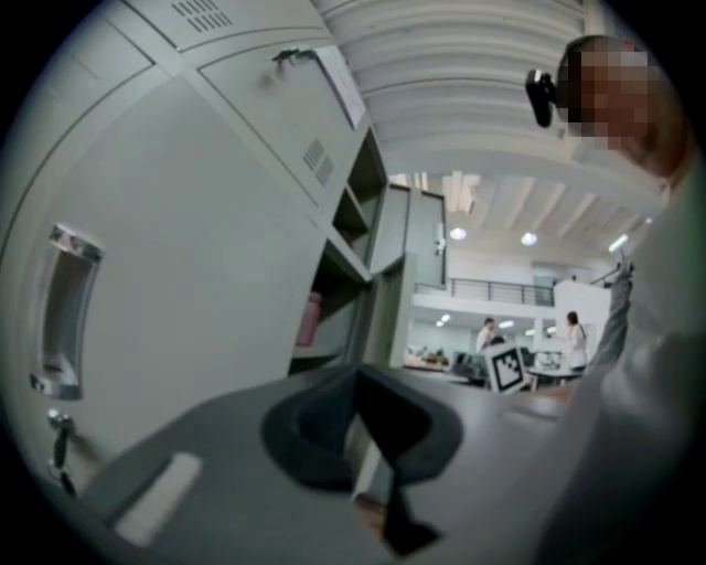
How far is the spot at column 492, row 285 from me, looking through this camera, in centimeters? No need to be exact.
That's 523 centimeters.

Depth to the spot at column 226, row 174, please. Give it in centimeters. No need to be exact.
Maybe 12 centimeters.

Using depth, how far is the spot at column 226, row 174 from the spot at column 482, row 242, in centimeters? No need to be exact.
Close to 699 centimeters.

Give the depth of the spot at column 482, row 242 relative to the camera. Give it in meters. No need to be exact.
Roughly 5.06 meters from the viewpoint.

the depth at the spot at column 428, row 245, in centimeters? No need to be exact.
The depth is 56 centimeters.

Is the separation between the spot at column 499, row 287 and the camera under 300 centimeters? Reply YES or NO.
NO

